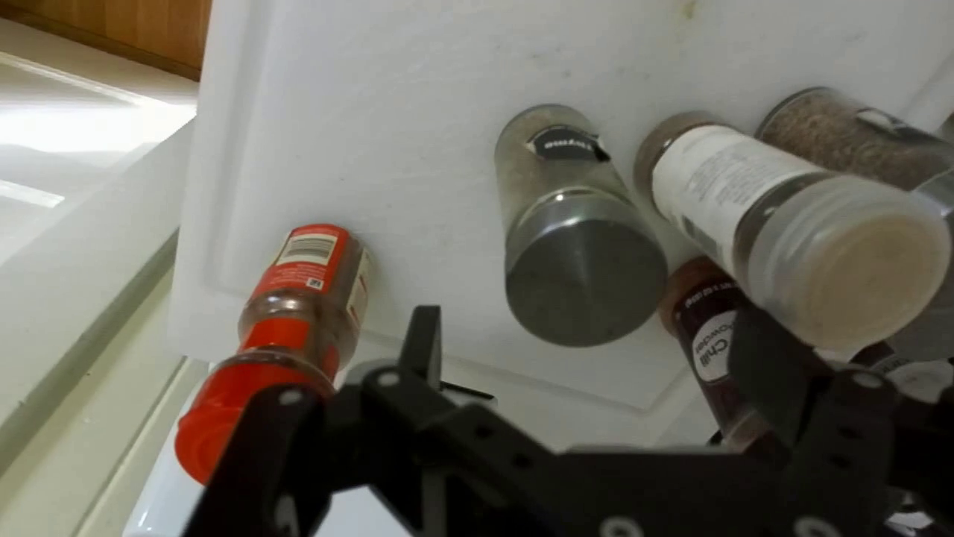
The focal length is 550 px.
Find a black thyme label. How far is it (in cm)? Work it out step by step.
Position in the image: (566, 143)
Opposite edges: (528, 141), (600, 144)
Size in pixels = √((600 − 528)² + (144 − 141)²) = 72 px
Physical size ≈ 2.4 cm
Distance = focal length × physical size ÷ size in pixels = 550 × 2.4 ÷ 72 = 18.3 cm
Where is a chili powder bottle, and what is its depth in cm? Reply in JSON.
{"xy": [703, 335], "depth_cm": 23.1}
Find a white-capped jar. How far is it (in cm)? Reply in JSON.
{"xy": [850, 262], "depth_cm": 13.8}
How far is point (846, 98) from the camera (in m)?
0.21
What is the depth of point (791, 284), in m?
0.14
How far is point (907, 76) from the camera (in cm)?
21.9
